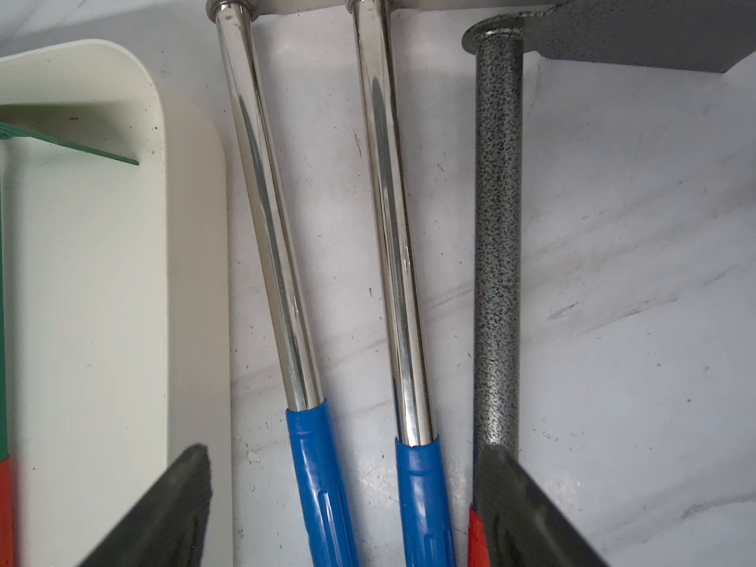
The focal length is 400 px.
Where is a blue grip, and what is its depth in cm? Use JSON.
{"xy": [311, 428], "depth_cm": 23.1}
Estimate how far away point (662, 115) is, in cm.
21.2
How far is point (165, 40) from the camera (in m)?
0.292
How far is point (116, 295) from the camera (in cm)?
28.7
